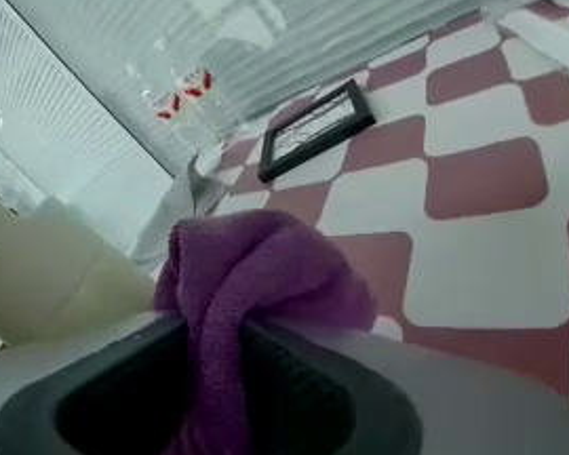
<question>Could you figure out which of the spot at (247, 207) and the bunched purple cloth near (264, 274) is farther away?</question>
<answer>spot at (247, 207)</answer>
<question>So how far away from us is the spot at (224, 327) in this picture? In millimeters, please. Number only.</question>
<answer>102</answer>
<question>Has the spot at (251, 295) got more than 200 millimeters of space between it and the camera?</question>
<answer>no</answer>
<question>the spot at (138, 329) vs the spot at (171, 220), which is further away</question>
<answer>spot at (171, 220)</answer>
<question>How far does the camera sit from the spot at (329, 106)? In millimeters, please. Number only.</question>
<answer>402</answer>
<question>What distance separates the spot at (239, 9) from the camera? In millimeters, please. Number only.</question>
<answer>439</answer>
